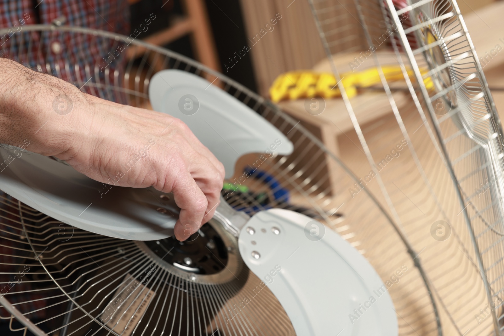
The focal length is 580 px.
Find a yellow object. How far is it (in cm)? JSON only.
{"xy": [330, 84], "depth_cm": 92.2}
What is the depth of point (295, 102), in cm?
94.2
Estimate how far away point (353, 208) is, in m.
0.780
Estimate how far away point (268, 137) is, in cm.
61.2
